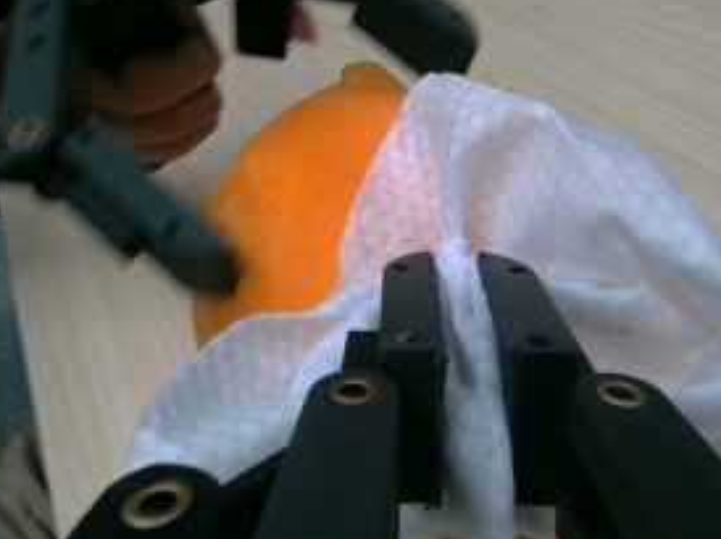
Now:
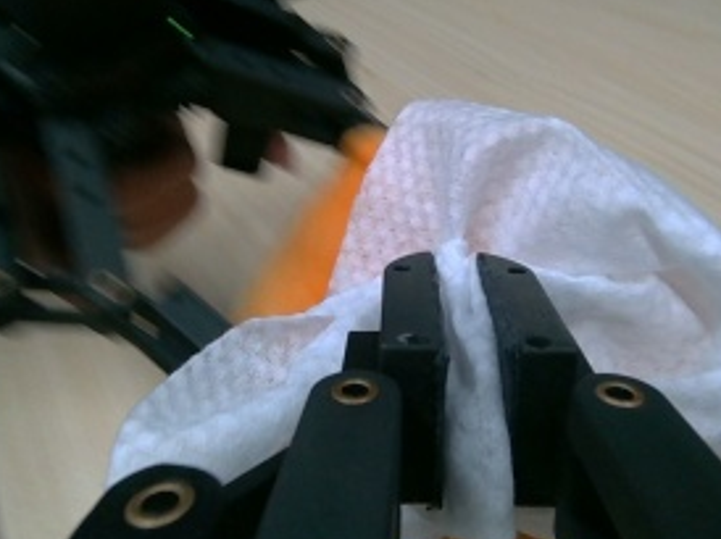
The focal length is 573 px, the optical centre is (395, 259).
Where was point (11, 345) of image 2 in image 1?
[65, 292]
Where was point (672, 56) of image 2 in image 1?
out of view
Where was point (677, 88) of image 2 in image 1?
out of view
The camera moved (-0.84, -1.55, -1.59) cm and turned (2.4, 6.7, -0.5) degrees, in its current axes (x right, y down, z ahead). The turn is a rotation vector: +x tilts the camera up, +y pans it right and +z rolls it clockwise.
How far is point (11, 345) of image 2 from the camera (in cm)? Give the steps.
Same point in image 1: (65, 292)
Lens distortion: small
Corrected for the turn = (65, 292) rotated by (-2.4, -6.7, 0.5) degrees = (-33, 316)
Shift in x = -33 - 11 = -44 px
Pixels from centre = -33 - 395 = -428 px
Depth = (focal length * move right - pixels from centre * move ahead) / shift = (573 * (-0.84) - (-428) * (-1.59)) / (-44) = (-481.32 - 680.52) / (-44) = -1161.84 / (-44) = 26.4 cm
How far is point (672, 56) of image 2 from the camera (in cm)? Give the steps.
Same point in image 1: out of view, so can't triangulate
Estimated depth ~ 39.3 cm
